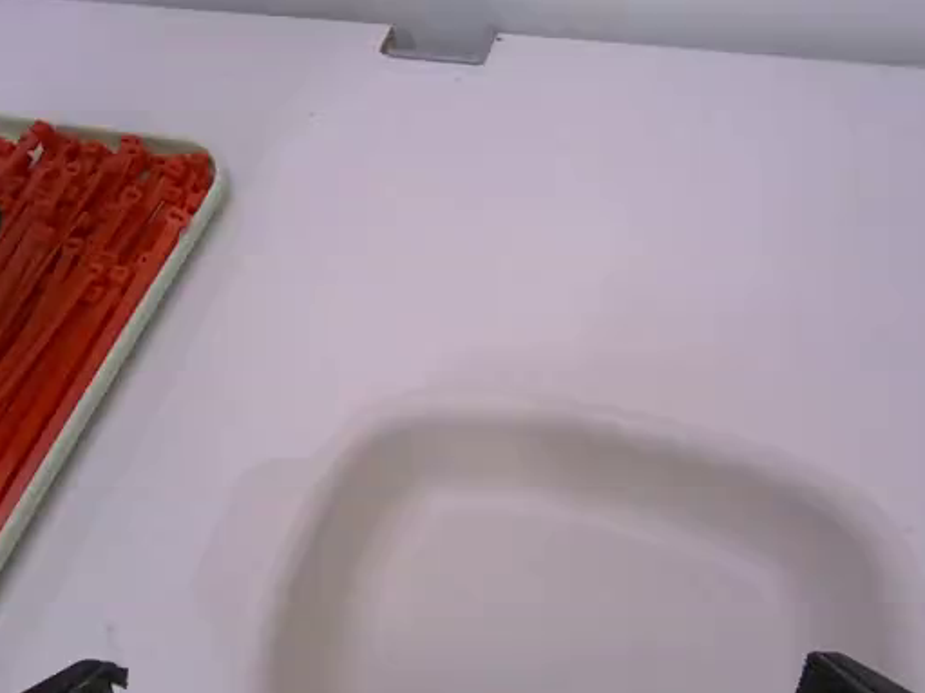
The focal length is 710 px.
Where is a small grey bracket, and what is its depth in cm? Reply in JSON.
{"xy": [400, 44], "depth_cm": 42.5}
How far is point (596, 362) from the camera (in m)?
0.30
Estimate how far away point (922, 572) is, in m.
0.24
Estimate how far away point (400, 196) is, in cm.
35.8
